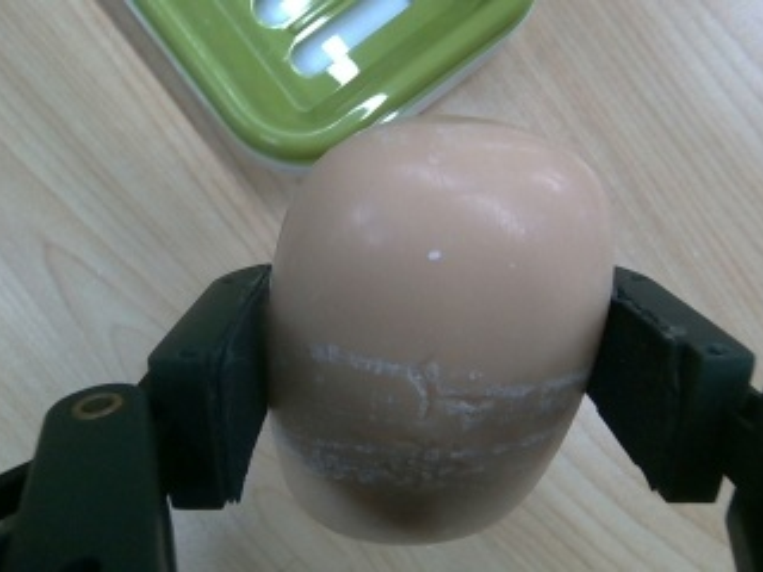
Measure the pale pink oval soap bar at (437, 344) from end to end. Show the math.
Actual size ≈ 7.1 cm
Edges: (427, 542), (450, 120)
Size in pixels = sqrt((450 - 427)^2 + (542 - 120)^2) = 423 px
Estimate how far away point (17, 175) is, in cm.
15.0
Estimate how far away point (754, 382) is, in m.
0.176
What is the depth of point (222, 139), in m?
0.156
